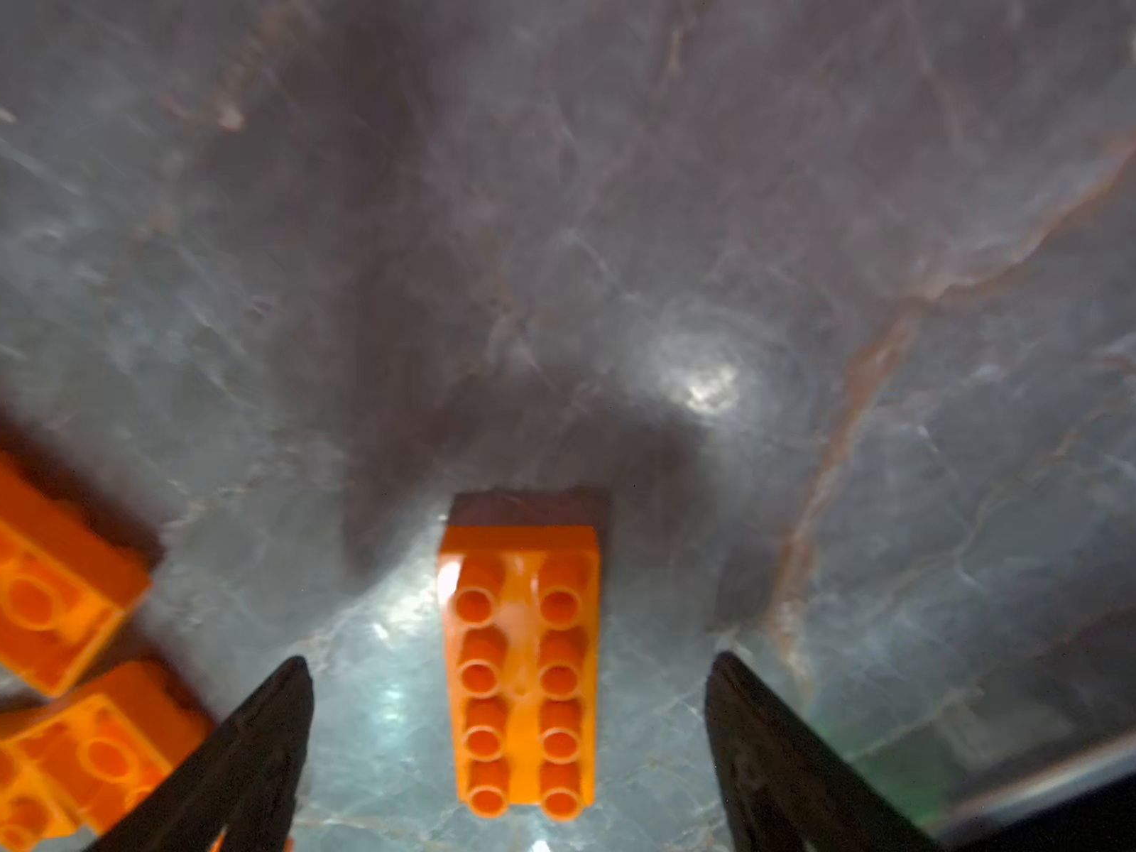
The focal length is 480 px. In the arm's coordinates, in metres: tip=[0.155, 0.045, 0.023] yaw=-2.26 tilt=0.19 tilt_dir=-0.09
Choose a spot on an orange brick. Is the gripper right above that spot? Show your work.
Orange brick: pixel (515, 575)
Where the gripper would land: (499, 680)
Error right in the picture ≈ 0.003 m
Error up in the picture ≈ 0.021 m
Picture right, in the arm's axes = (cos(yaw), sin(yaw)) = (cos(-2.26), sin(-2.26)) = (-0.636, -0.772)
Picture up, in the arm's axes = (-sin(yaw), cos(yaw)) = (0.772, -0.636)
Move = error right × picture right + error up × picture up = 0.003 × (-0.636, -0.772) + 0.021 × (0.772, -0.636) = (0.014, -0.016) m
Goal = tip + move = (0.155, 0.045) + (0.014, -0.016) = (0.169, 0.029) m
Distance to move = √(0.014² + (-0.016)²) = 0.021 m
Lined up (within 0.02 m)? 0.021 ≥ 0.02, so no
